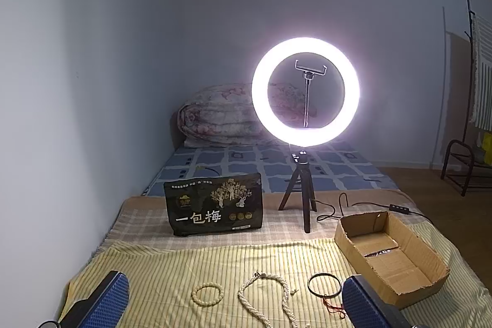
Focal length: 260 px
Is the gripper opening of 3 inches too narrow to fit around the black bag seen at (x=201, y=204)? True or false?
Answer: True
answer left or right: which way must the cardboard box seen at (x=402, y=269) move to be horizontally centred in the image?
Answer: left
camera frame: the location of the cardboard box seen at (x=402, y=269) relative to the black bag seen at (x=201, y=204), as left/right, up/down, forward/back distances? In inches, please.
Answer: 18.1 to the right, then 5.7 down, then 5.8 back
